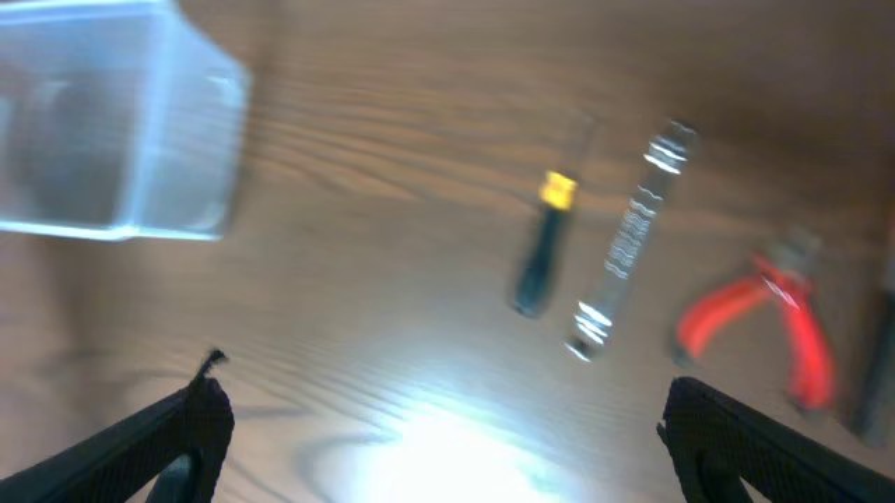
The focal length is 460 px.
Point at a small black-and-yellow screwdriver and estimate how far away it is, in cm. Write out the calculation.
Pixel: (561, 183)
Edges: (524, 315), (581, 113)
Apparent size = sqrt((581 - 524)^2 + (315 - 113)^2) = 210 px
True size: about 14.9 cm
Distance from the camera = focal length * true size / apparent size = 460 * 14.9 / 210 = 32.6 cm
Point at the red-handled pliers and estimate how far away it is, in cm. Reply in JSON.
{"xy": [785, 263], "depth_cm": 27.7}
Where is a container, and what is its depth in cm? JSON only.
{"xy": [126, 91], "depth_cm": 46.1}
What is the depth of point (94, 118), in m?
0.472
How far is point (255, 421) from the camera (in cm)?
37.9
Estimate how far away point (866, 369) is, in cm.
25.9
